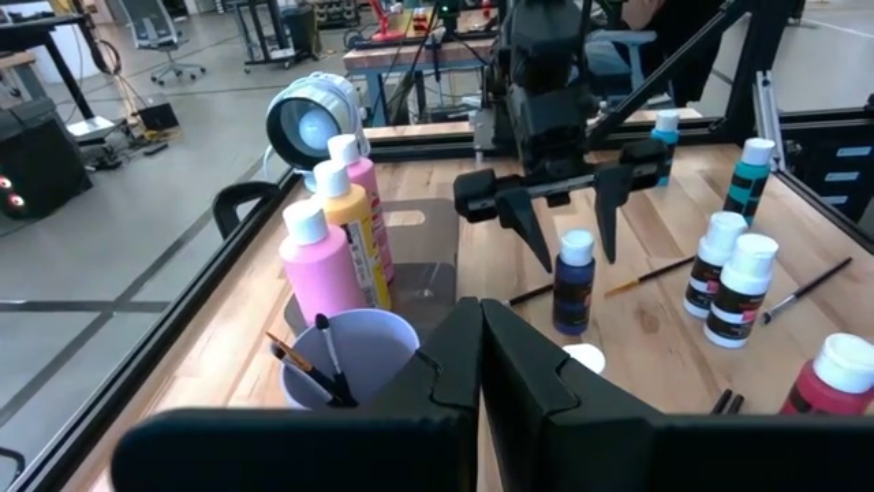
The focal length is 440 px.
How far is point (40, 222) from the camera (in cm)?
276.9
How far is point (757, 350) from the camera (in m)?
0.38
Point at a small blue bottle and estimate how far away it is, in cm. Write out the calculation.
Pixel: (575, 261)
Opposite edges: (555, 281), (593, 283)
Span in the image = sqrt((593 - 555)^2 + (283 - 281)^2) = 38 px
True span ≈ 3.2 cm
Distance = focal length * true span / span in the image = 440 * 3.2 / 38 = 37.1 cm
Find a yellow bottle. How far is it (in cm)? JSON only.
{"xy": [342, 197], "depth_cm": 37.6}
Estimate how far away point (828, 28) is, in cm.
387.5
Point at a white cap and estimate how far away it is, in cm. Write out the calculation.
Pixel: (844, 360)
Opposite edges: (843, 334), (843, 391)
Span in the image = 391 - 334 = 57 px
True span ≈ 3.3 cm
Distance = focal length * true span / span in the image = 440 * 3.3 / 57 = 25.5 cm
